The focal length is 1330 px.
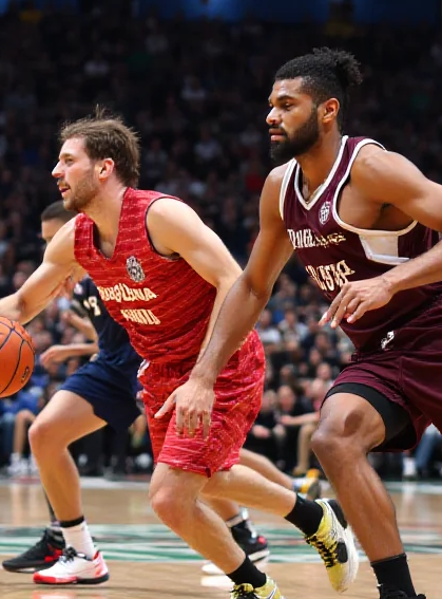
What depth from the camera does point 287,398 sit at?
14.7 meters

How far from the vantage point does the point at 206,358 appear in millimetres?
4635

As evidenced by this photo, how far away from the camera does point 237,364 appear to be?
5223 millimetres

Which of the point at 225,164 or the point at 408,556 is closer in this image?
the point at 408,556

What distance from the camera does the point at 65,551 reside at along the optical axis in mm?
6410

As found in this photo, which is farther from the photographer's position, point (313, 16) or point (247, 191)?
point (313, 16)

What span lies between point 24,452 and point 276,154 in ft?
36.9

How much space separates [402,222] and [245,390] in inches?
41.0

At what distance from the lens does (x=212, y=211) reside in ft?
62.8

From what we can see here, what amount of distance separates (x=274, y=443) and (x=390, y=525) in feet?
33.6

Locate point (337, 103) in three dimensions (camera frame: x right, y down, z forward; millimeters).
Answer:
(413, -699, 4725)

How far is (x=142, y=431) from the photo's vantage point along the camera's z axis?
15.0m

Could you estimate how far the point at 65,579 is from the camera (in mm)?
6314

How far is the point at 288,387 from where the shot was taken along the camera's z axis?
14732mm

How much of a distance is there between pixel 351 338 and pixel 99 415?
7.21 ft

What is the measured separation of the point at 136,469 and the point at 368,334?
36.2ft

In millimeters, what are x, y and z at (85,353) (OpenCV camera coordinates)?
(-799, 318, 7898)

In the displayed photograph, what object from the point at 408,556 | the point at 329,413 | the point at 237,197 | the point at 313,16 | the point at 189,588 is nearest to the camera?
the point at 329,413

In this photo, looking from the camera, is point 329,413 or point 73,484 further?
point 73,484

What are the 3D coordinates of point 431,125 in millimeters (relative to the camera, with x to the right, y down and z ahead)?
(3577, -2951, 22454)

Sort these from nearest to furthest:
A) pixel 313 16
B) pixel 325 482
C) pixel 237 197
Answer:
pixel 325 482
pixel 237 197
pixel 313 16

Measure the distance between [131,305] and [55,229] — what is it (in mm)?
1937

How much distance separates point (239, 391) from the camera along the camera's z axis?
5189 mm
